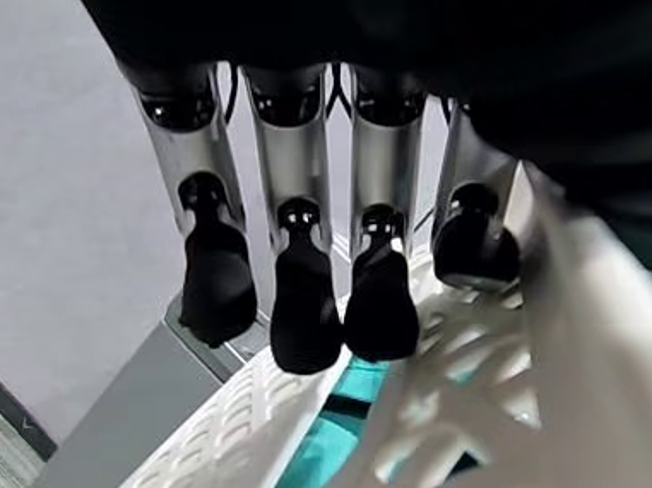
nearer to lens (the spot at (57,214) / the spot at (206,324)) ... the spot at (206,324)
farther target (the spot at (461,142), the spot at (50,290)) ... the spot at (50,290)
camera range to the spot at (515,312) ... 12.3 cm
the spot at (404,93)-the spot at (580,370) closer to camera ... the spot at (580,370)
